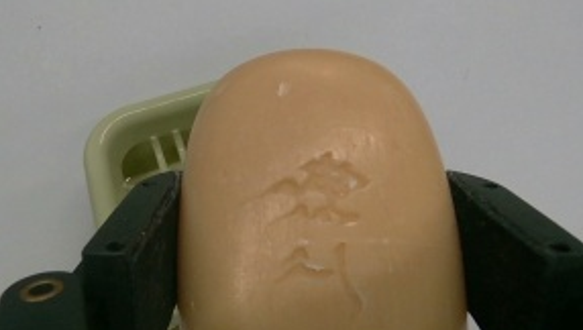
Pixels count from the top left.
Question: Let me know the depth of the pale green soap dish located at (131, 141). Tell me briefly.
Answer: About 163 mm from the camera.

Question: Need depth of pixel (206, 245) from the camera. Tell me briefly.
Answer: It's 75 mm away.

Question: distance from camera to pixel (547, 284)? Tell me briefly.
Answer: 67 mm or so.

Question: Of pixel (60, 225) and pixel (445, 21), which is a longer way from the camera? Tell me briefly.
Answer: Pixel (445, 21) is farther.

Question: Please tell me the depth of pixel (137, 276) as seen from the camera. Tell me briefly.
Answer: Looks like 66 mm.

Question: Give me the range from the camera to pixel (237, 316). Tell me briefly.
Answer: About 70 mm from the camera.

Question: Tell me the distance between the camera and pixel (135, 1). Tell me briefly.
Answer: Approximately 231 mm.

Question: what is distance between pixel (547, 284) and the pale green soap dish located at (131, 141)
Tell me briefly.
Answer: Approximately 140 mm.

